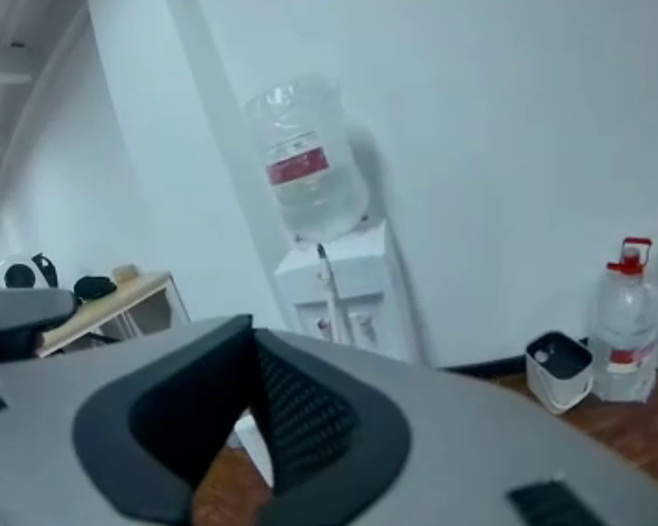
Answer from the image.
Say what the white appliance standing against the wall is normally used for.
Dispensing drinking water
Need depth of the point at (331, 286) from the camera. Round it. Write numbers in words.
seventy-four centimetres
Could you check which is nearer to the camera, point (444, 181) or point (466, 107)?
point (466, 107)
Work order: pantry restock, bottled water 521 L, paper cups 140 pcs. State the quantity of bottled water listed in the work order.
521 L
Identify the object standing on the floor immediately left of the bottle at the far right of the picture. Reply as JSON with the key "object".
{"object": "small white bin"}
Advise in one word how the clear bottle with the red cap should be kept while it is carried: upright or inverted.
Upright
